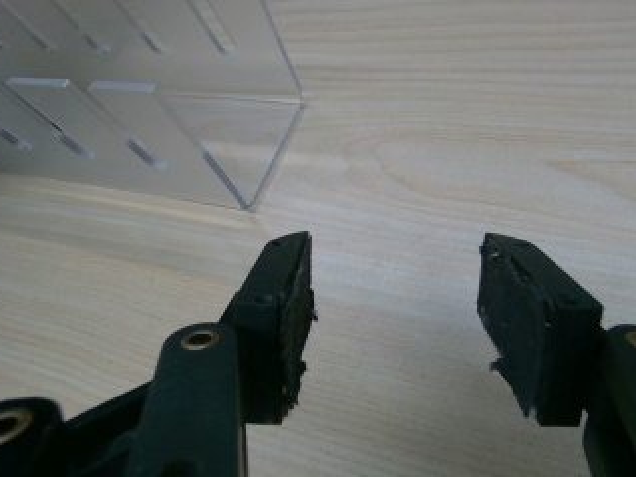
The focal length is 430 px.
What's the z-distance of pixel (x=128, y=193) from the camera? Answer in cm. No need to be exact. Its depth is about 22 cm.
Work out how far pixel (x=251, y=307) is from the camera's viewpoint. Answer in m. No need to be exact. The camera is 0.07 m from pixel (x=251, y=307).
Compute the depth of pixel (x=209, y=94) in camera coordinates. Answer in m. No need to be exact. About 0.23 m.
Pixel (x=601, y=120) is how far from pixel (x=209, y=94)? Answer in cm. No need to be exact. About 18 cm.
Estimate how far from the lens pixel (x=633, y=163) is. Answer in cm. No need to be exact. Approximately 15 cm.
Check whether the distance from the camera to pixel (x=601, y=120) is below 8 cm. No.
